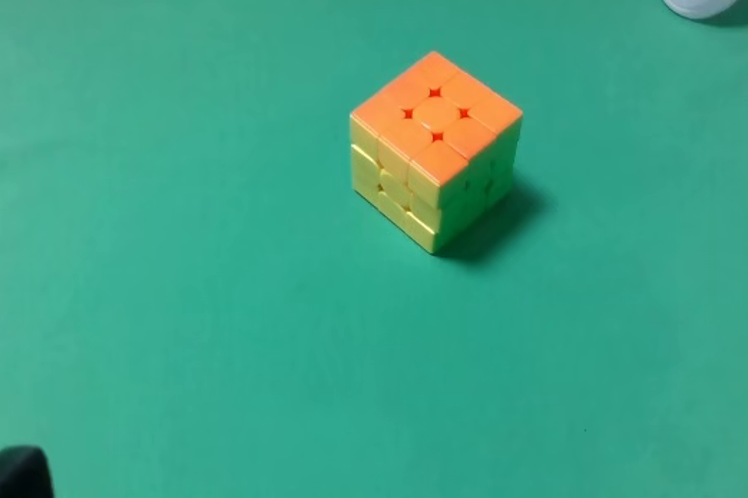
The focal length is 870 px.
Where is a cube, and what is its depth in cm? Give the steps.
Location: (434, 140)
Opposite edges: (379, 211), (486, 87)
Span in the image = sqrt((486 - 379)^2 + (211 - 87)^2) = 164 px
Actual span: about 7.7 cm
Depth = focal length * actual span / span in the image = 870 * 7.7 / 164 = 40.8 cm
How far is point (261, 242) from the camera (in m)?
0.422
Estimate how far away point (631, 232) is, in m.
0.424
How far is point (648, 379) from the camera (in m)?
0.383
